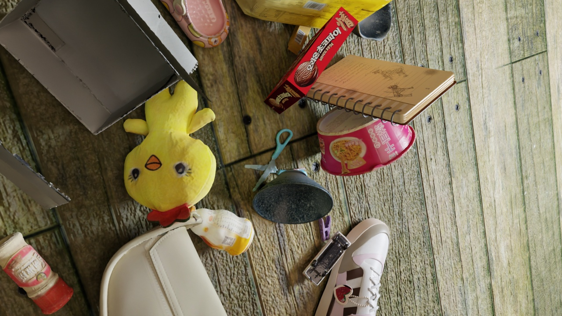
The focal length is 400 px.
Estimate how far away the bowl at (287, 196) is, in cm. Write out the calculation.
Edges: (252, 200), (333, 200)
True span across the view ≈ 13.9 cm
Span in pixels = 333 - 252 = 81 px
Distance = focal length * true span / span in pixels = 400 * 13.9 / 81 = 68.6 cm
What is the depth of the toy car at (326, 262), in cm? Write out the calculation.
Edges: (344, 236), (309, 279)
True span across the view ≈ 11.0 cm
Span in pixels = sqrt((344 - 309)^2 + (279 - 236)^2) = 55 px
Distance = focal length * true span / span in pixels = 400 * 11.0 / 55 = 80.0 cm
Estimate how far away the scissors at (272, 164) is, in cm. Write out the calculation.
Edges: (252, 190), (306, 172)
True span across the view ≈ 10.3 cm
Span in pixels = sqrt((306 - 252)^2 + (190 - 172)^2) = 57 px
Distance = focal length * true span / span in pixels = 400 * 10.3 / 57 = 72.3 cm
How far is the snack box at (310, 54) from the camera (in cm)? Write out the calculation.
Edges: (348, 12), (275, 111)
True span across the view ≈ 20.2 cm
Span in pixels = sqrt((348 - 275)^2 + (111 - 12)^2) = 123 px
Distance = focal length * true span / span in pixels = 400 * 20.2 / 123 = 65.7 cm
